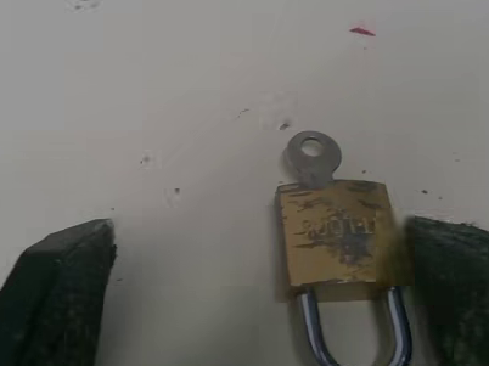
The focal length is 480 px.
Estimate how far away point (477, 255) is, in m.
0.08
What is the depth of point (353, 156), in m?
0.12
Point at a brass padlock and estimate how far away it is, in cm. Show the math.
Position in the image: (335, 221)
Endpoints: (288, 268), (393, 251)
Size in the image = √((393 - 288)² + (268 - 251)²) = 106 px
Real size ≈ 2.2 cm
Depth = focal length × real size / size in the image = 480 × 2.2 / 106 = 10.0 cm
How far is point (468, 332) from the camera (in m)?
0.08
